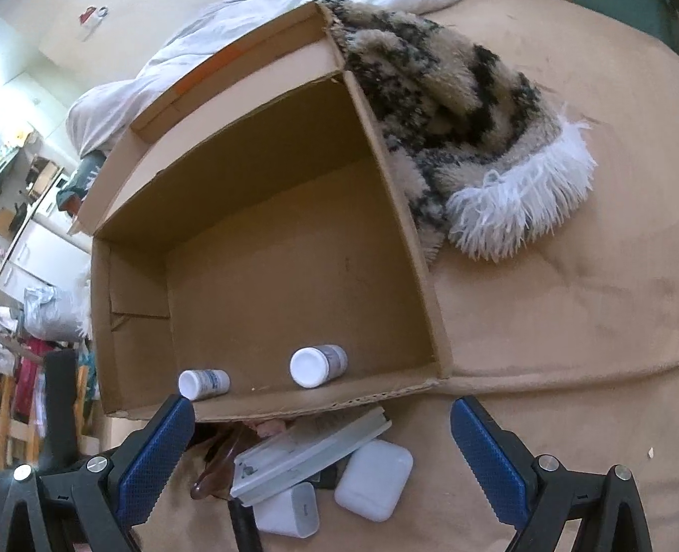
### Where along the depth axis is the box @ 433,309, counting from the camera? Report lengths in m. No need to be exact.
About 0.13 m.

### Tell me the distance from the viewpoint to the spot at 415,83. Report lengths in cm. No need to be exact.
It's 23 cm away.

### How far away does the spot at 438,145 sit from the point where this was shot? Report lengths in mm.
About 257 mm from the camera.

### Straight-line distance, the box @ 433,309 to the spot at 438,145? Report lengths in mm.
I'd say 193 mm.

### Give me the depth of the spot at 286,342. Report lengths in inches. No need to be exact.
That's 10 in.

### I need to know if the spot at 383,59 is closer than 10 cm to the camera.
nope

